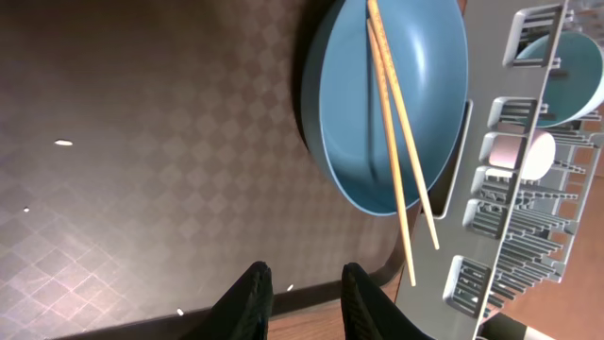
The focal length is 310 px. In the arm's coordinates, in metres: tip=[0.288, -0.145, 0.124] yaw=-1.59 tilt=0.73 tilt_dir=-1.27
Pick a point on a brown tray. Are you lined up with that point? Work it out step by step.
Brown tray: at (185, 193)
Spot straight below the gripper: (168, 184)
Gap right in the picture ≈ 0.010 m
Gap up in the picture ≈ -0.008 m
Picture right, in the arm's axes = (cos(yaw), sin(yaw)) = (cos(-1.59), sin(-1.59)) = (-0.019, -1.000)
Picture up, in the arm's axes = (-sin(yaw), cos(yaw)) = (1.000, -0.019)
Move = gap right × picture right + gap up × picture up = 0.010 × (-0.019, -1.000) + (-0.008) × (1.000, -0.019) = (-0.008, -0.010) m
Goal = tip + move = (0.288, -0.145) + (-0.008, -0.010) = (0.280, -0.155) m
Distance to move = √((-0.008)² + (-0.010)²) = 0.013 m
Lined up (within 0.02 m)? 0.013 < 0.02, so yes
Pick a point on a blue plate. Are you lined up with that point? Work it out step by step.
Blue plate: at (343, 124)
Spot straight below the gripper: (168, 184)
Gap right in the picture ≈ 0.152 m
Gap up in the picture ≈ 0.030 m
Picture right, in the arm's axes = (cos(yaw), sin(yaw)) = (cos(-1.59), sin(-1.59)) = (-0.019, -1.000)
Picture up, in the arm's axes = (-sin(yaw), cos(yaw)) = (1.000, -0.019)
Move = gap right × picture right + gap up × picture up = 0.152 × (-0.019, -1.000) + 0.030 × (1.000, -0.019) = (0.027, -0.153) m
Goal = tip + move = (0.288, -0.145) + (0.027, -0.153) = (0.315, -0.298) m
Distance to move = √(0.027² + (-0.153)²) = 0.155 m
Lined up (within 0.02 m)? 0.155 ≥ 0.02, so no
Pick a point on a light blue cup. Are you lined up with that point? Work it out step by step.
Light blue cup: at (573, 95)
Spot straight below the gripper: (168, 184)
Gap right in the picture ≈ 0.432 m
Gap up in the picture ≈ 0.057 m
Picture right, in the arm's axes = (cos(yaw), sin(yaw)) = (cos(-1.59), sin(-1.59)) = (-0.019, -1.000)
Picture up, in the arm's axes = (-sin(yaw), cos(yaw)) = (1.000, -0.019)
Move = gap right × picture right + gap up × picture up = 0.432 × (-0.019, -1.000) + 0.057 × (1.000, -0.019) = (0.049, -0.433) m
Goal = tip + move = (0.288, -0.145) + (0.049, -0.433) = (0.337, -0.578) m
Distance to move = √(0.049² + (-0.433)²) = 0.436 m
Lined up (within 0.02 m)? 0.436 ≥ 0.02, so no
